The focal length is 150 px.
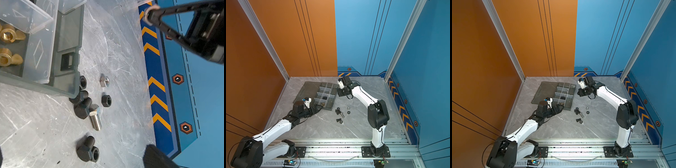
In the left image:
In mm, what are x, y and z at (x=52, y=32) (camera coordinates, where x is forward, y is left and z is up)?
(156, 68, 55)

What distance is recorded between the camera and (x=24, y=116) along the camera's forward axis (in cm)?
17.7

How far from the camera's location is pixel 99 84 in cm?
35.5

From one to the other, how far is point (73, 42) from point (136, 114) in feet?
1.295

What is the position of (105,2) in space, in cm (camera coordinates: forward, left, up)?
(43.0, 2.0, 22.7)

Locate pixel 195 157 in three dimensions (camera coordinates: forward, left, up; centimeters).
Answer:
(74.7, -32.3, -27.5)

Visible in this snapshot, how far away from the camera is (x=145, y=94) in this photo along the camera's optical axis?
26.86 inches

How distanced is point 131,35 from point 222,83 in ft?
1.315

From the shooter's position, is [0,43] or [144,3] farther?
[144,3]

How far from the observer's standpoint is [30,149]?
18.3 centimetres

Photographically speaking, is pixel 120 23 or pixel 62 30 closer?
pixel 62 30

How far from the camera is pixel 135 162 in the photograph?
0.503 m

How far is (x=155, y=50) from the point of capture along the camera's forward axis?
2.640 feet

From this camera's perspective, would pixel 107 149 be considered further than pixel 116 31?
No

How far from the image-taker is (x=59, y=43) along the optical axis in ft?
0.785

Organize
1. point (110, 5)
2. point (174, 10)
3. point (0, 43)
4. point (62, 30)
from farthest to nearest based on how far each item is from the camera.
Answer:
point (110, 5)
point (62, 30)
point (174, 10)
point (0, 43)

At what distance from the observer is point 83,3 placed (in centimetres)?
23.4

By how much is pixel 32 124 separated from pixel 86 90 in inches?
5.39

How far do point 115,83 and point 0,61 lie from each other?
323 mm

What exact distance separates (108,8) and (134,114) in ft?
1.082

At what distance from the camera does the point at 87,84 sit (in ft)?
1.028

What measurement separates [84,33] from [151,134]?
51.2 cm

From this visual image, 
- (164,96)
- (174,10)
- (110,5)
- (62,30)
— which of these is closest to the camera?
(174,10)
